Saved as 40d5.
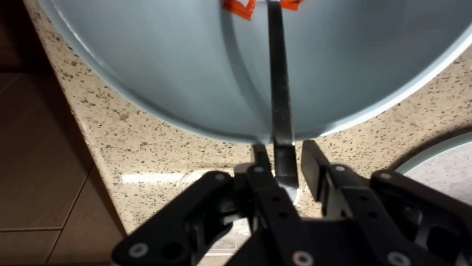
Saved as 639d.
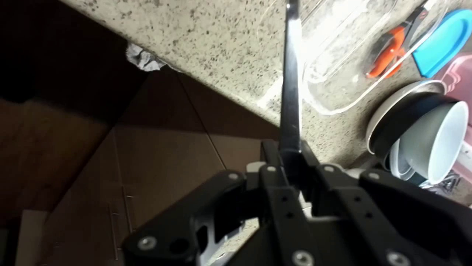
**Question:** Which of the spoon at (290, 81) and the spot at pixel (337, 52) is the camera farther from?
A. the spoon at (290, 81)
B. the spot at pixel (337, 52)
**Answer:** B.

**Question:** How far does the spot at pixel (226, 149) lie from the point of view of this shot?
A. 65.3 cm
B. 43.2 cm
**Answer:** A.

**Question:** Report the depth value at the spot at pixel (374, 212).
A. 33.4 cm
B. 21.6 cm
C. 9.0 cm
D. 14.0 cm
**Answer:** C.

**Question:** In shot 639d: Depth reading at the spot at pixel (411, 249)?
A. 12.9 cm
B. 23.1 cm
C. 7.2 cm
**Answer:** C.

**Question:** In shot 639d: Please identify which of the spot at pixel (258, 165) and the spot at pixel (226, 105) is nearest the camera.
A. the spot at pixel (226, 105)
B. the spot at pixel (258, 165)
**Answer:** B.

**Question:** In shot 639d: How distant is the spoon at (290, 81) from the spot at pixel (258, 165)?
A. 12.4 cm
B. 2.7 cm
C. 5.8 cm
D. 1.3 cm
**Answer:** C.

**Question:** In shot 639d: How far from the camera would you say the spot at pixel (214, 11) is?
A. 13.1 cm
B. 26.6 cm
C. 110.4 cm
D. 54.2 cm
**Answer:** B.

